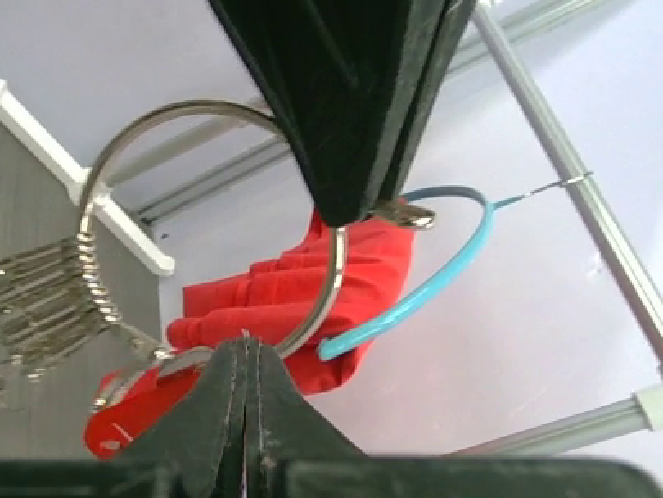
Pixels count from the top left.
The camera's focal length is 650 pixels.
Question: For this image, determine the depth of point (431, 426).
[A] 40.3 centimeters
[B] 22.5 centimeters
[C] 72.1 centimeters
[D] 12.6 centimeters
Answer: C

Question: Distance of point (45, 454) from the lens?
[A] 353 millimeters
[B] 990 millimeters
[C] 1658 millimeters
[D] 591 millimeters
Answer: D

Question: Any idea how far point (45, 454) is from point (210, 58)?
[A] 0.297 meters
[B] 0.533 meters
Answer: B

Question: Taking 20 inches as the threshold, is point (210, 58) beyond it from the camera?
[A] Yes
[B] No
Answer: A

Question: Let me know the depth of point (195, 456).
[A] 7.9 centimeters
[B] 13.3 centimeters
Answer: A

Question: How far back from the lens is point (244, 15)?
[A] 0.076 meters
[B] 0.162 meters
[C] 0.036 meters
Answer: B

